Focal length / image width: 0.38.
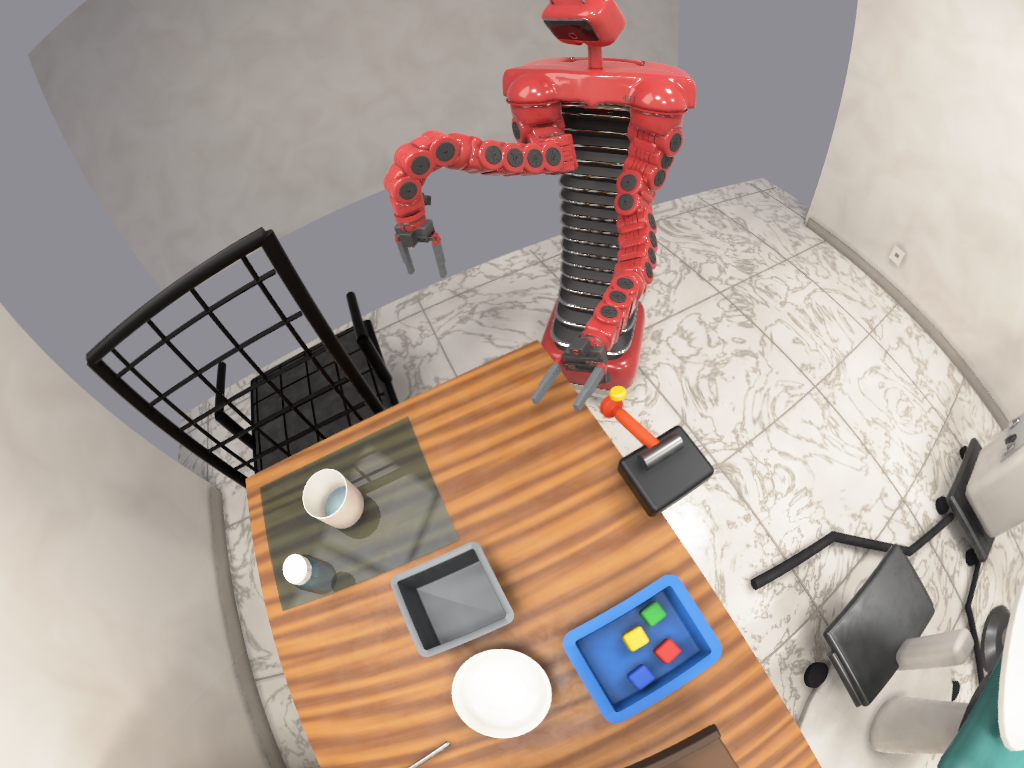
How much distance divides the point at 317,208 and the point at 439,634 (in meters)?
3.783

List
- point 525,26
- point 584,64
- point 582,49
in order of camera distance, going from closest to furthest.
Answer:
point 584,64 < point 525,26 < point 582,49

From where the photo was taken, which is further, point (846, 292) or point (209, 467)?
point (846, 292)

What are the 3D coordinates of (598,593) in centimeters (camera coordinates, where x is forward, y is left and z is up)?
(64.6, -16.1, -39.0)

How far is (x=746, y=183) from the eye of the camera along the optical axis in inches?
113.89

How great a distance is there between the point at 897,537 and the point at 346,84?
4819 millimetres

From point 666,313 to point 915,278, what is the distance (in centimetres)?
212.3

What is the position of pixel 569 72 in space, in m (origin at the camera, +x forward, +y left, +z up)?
(0.788, -0.150, 0.811)

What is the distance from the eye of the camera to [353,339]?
4.706 ft

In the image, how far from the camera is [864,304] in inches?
75.64

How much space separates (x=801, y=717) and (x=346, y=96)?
15.959 feet

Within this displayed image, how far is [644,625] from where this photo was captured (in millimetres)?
595

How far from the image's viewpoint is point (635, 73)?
29.42 inches

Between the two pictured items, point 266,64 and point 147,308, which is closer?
point 147,308

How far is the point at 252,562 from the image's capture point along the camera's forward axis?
145.3 cm

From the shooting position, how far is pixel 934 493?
114.8 centimetres

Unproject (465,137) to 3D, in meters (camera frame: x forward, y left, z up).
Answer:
(0.692, 0.096, 0.507)

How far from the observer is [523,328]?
207.7 centimetres

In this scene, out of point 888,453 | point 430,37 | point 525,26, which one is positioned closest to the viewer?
point 888,453

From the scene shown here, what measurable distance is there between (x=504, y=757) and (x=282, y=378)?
4.729 feet

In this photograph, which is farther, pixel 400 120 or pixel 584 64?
pixel 400 120

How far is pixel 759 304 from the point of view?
2004 mm

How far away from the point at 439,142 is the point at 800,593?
1911mm
